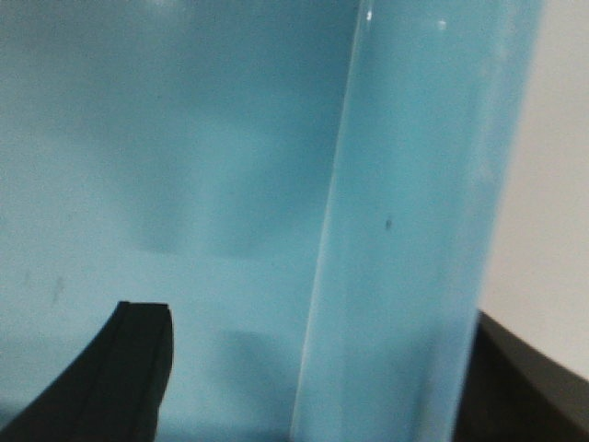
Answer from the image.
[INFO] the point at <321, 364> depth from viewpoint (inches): 5.8
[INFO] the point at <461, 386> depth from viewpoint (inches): 3.3
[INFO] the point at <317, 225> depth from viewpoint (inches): 6.4
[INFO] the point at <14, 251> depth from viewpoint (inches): 6.4
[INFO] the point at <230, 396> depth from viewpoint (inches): 6.7
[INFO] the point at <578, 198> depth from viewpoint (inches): 6.3
